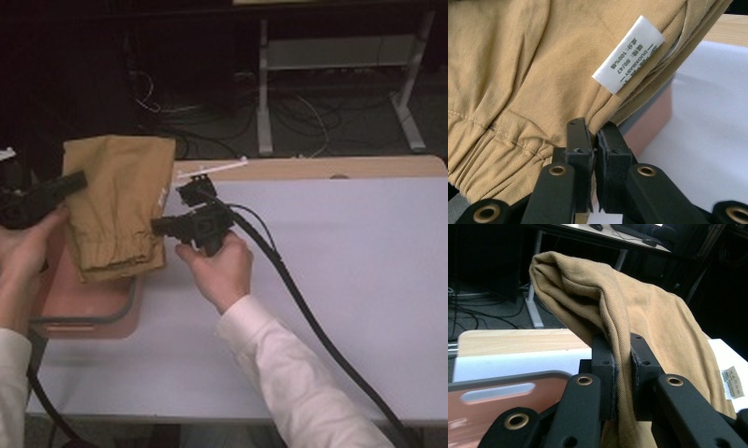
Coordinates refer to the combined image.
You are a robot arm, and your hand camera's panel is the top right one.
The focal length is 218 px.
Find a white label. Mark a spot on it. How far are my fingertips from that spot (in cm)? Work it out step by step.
Where the fingertips would meet: pixel (584, 131), depth ≈ 11.2 cm
White label: pixel (627, 54), depth ≈ 8.5 cm
Ahead = object depth - fingertip depth = 8.5 - 11.2 = -2.7 cm
Right of the fingertips ≈ 1.5 cm
Down from the fingertips ≈ -3.2 cm
Distance = √(ahead² + right² + down²) = √((-2.7)² + 1.5² + (-3.2)²) = 4.4 cm
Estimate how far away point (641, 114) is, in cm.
22.3
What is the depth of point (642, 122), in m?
0.232
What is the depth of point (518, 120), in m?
0.111
